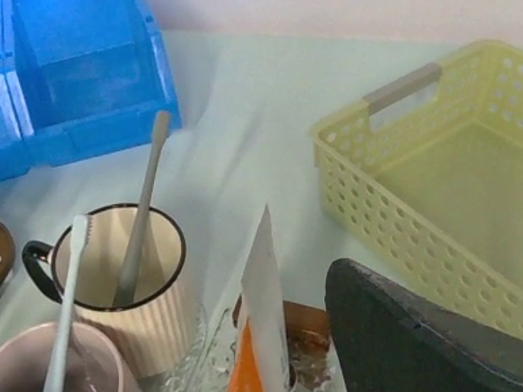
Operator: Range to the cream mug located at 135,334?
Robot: 35.7 centimetres.
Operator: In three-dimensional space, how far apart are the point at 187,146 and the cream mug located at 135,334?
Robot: 26.5 centimetres.
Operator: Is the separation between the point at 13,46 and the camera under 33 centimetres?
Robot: Nope.
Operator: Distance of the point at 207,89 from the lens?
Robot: 65.0 centimetres.
